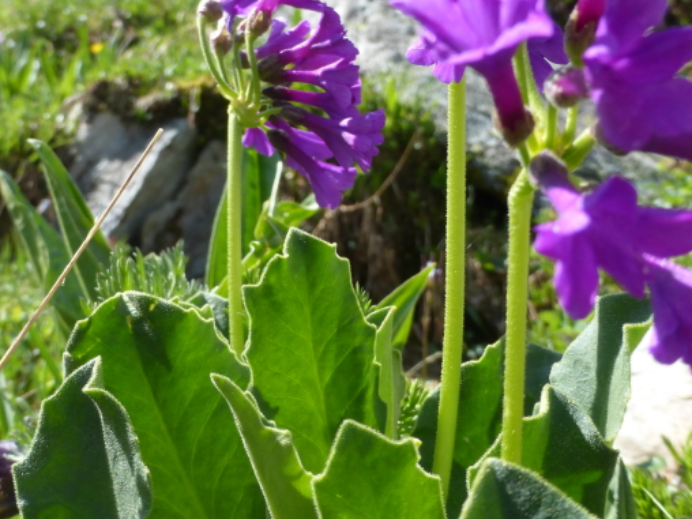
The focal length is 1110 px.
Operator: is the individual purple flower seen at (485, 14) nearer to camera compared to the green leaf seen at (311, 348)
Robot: Yes
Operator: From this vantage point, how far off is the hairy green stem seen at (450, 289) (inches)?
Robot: Approx. 5.3 inches
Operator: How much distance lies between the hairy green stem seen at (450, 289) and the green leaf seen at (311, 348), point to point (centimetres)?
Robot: Approx. 3.2 centimetres
